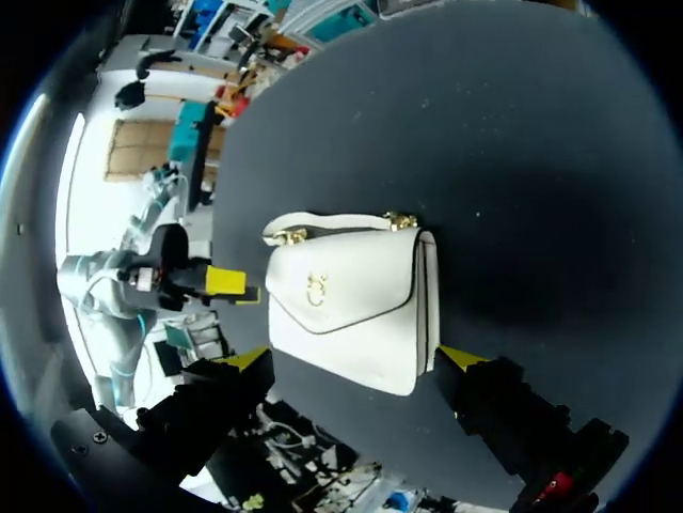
Input: What's the actual width across the bag?
Output: 135 millimetres.
Input: Along the viewing direction, how far away is the bag?
Output: 185 millimetres.
